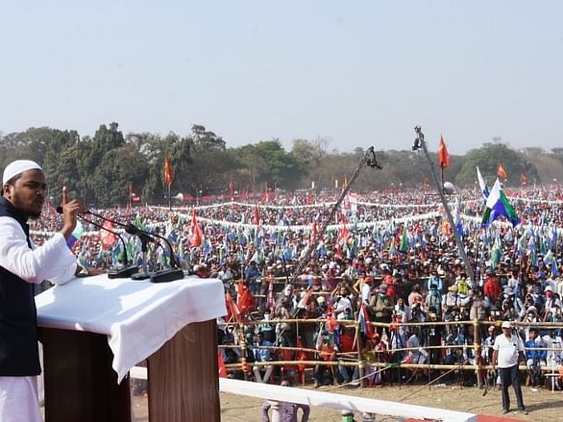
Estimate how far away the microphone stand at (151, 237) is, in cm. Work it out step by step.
Endpoints: (130, 223), (157, 282)
True span ≈ 23.0 cm
Span in the image = √((157 - 130)² + (282 - 223)²) = 65 px
Focal length ≈ 740 px
Depth = focal length × true span / span in the image = 740 × 23.0 / 65 = 261.8 cm
